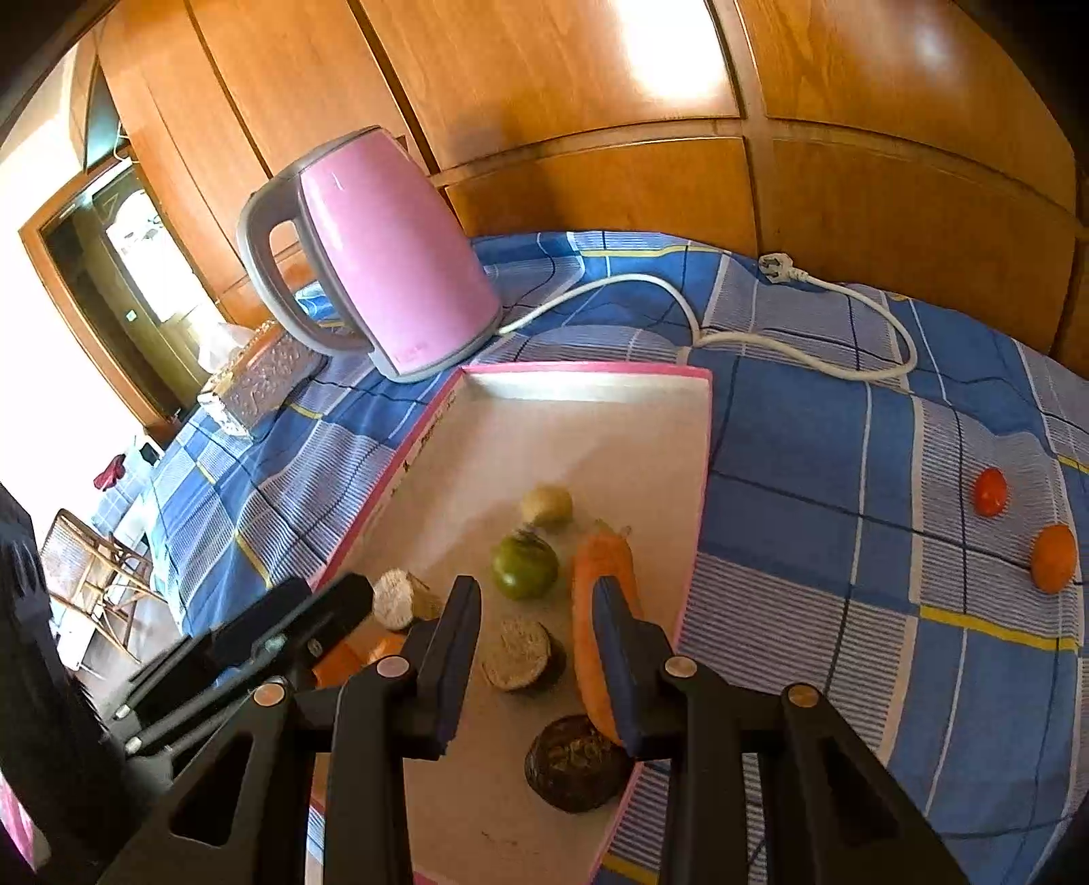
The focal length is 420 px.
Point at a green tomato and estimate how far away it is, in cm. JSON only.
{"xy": [523, 564], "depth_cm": 18.8}
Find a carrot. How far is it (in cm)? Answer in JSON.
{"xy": [603, 554], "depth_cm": 17.9}
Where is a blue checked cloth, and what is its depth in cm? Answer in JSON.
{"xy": [849, 570], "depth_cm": 16.4}
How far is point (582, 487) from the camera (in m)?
0.242
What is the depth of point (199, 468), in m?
0.509
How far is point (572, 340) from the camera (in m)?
0.318
